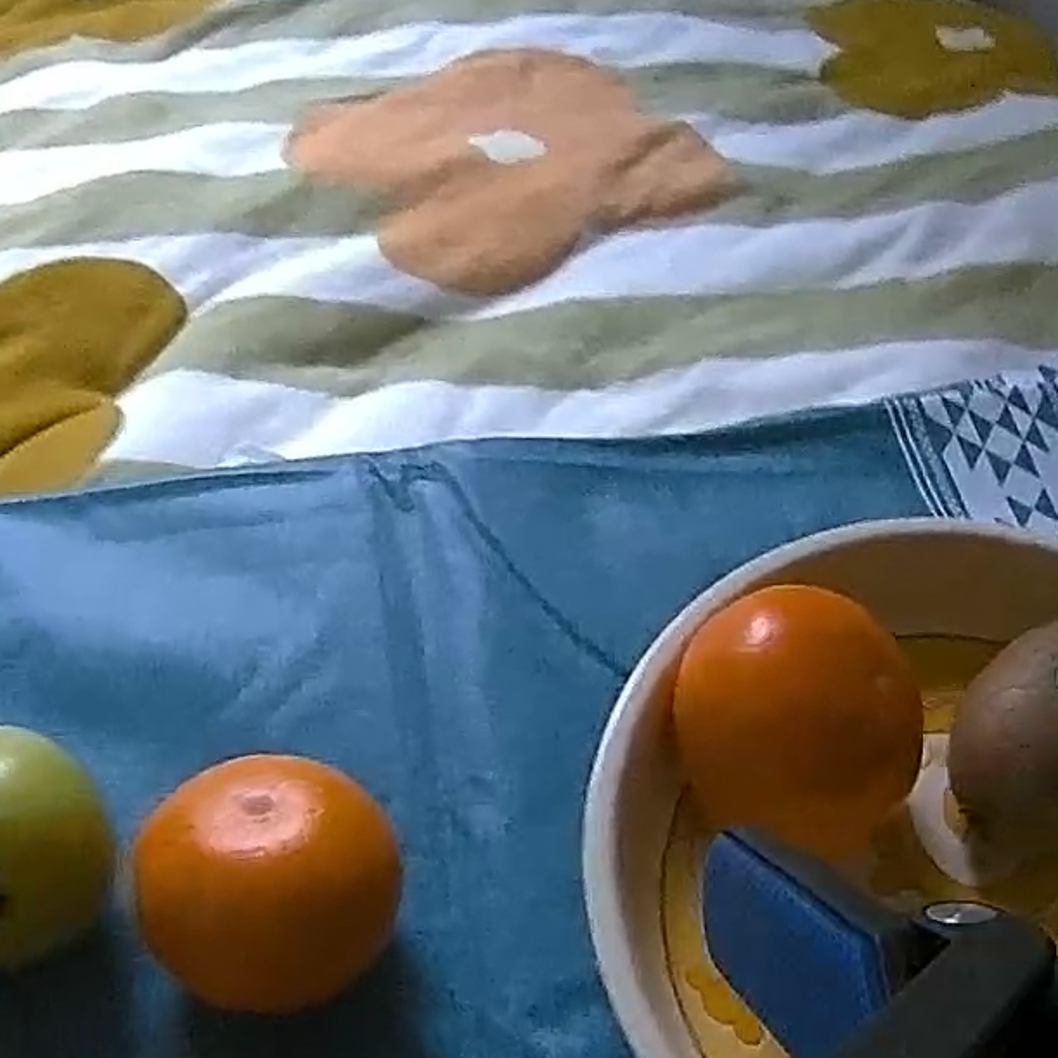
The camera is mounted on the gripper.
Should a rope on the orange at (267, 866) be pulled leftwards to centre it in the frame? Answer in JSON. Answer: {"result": "no"}
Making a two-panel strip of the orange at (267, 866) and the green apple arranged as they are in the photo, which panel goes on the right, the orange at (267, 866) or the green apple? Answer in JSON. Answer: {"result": "the orange"}
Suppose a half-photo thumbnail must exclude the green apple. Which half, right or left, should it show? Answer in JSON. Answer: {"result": "right"}
